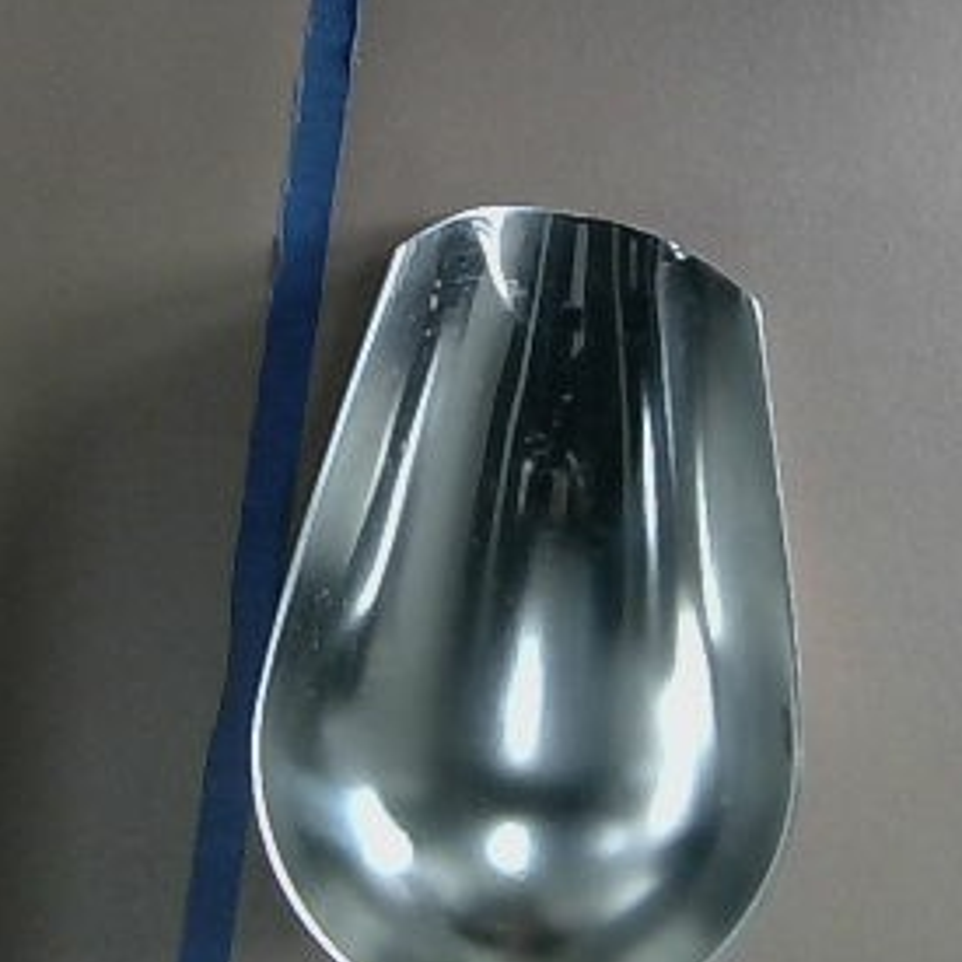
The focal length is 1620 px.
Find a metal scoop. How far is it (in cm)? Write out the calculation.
Location: (533, 673)
Edge pixels: (260, 682), (795, 682)
Apparent size = 795 - 260 = 535 px
Physical size ≈ 10.0 cm
Depth = focal length · physical size / apparent size = 1620 · 10.0 / 535 = 30.3 cm
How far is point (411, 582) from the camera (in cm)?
29.9
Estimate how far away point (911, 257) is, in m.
0.324
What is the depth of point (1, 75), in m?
0.313
